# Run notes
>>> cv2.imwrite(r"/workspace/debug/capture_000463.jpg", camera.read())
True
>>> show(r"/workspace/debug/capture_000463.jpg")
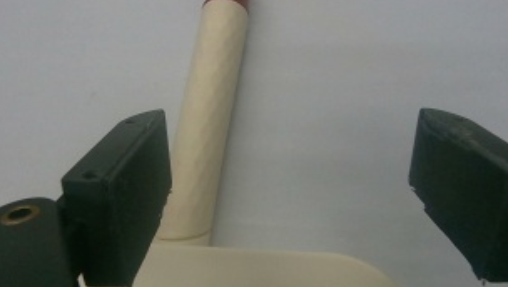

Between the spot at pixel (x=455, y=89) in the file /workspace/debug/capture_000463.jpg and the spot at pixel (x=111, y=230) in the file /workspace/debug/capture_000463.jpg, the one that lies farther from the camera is the spot at pixel (x=455, y=89) in the file /workspace/debug/capture_000463.jpg.
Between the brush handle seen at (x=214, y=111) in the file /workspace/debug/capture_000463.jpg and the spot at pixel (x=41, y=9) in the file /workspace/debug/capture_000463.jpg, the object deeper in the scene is the spot at pixel (x=41, y=9) in the file /workspace/debug/capture_000463.jpg.
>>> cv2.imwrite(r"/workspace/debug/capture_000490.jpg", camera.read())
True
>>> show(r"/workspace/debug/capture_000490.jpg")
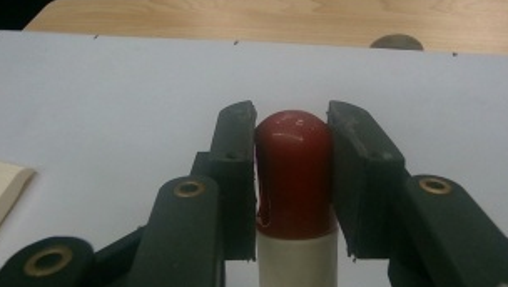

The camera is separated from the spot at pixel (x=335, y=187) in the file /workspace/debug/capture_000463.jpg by 14 cm.
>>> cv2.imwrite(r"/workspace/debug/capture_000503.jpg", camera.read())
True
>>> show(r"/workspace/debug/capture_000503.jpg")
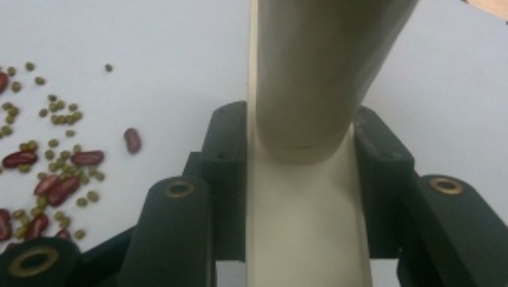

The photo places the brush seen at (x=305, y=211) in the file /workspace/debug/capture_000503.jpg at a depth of 8 cm.
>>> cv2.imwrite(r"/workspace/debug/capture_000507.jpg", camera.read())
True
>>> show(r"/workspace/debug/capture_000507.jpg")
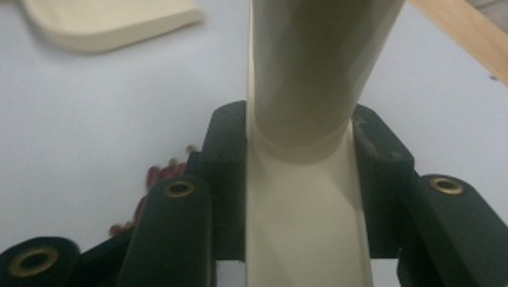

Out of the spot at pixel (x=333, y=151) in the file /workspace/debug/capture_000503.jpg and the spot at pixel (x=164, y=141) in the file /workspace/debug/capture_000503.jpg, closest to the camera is the spot at pixel (x=333, y=151) in the file /workspace/debug/capture_000503.jpg.
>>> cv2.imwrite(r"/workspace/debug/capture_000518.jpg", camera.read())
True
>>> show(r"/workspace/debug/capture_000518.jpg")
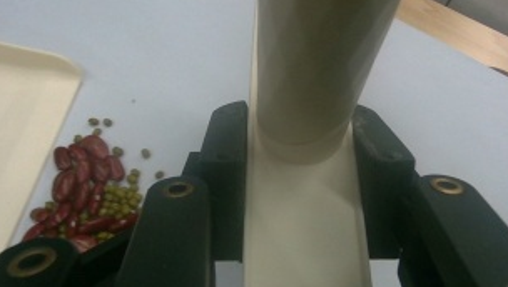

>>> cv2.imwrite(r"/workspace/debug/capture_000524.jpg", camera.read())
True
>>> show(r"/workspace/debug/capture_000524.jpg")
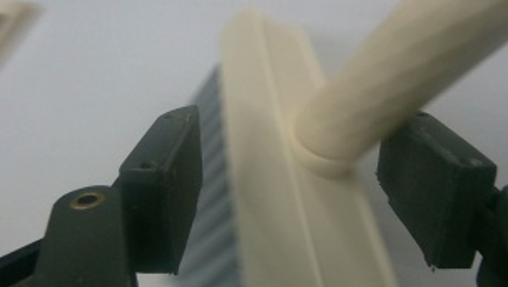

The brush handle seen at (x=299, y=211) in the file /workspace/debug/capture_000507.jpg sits 8 cm from the camera.
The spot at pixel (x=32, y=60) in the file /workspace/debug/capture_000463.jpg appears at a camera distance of 21 cm.
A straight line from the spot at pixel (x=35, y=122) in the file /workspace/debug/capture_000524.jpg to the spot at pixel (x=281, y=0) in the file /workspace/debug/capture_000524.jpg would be 19 cm long.
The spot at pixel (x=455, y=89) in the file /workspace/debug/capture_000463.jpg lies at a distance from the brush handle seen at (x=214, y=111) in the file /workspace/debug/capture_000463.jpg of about 10 cm.
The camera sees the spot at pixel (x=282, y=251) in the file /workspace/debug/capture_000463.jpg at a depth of 14 cm.
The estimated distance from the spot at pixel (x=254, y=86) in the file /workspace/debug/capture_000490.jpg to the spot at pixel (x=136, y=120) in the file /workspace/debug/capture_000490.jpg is 12 cm.
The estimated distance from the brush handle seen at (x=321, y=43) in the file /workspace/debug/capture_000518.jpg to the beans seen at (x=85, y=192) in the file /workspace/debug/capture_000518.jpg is 15 cm.
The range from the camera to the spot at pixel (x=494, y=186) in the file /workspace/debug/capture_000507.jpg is 22 cm.
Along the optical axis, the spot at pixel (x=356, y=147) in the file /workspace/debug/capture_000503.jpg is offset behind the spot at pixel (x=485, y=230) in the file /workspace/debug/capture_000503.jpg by 3 cm.
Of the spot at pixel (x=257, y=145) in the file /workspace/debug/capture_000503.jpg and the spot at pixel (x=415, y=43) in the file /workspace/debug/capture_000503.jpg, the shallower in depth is the spot at pixel (x=257, y=145) in the file /workspace/debug/capture_000503.jpg.
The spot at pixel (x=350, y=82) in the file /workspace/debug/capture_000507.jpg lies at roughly 7 cm from the camera.
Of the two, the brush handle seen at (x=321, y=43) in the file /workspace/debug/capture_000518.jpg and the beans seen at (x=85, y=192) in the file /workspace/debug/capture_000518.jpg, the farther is the beans.
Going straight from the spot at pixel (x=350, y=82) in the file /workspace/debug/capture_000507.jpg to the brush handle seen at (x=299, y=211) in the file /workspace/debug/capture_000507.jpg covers 3 cm.
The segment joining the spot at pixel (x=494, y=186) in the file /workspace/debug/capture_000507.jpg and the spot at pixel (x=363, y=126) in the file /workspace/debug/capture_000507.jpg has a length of 18 cm.
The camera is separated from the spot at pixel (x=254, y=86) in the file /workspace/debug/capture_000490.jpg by 33 cm.
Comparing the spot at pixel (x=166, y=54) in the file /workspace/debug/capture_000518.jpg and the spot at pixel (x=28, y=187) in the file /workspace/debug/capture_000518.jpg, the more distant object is the spot at pixel (x=166, y=54) in the file /workspace/debug/capture_000518.jpg.
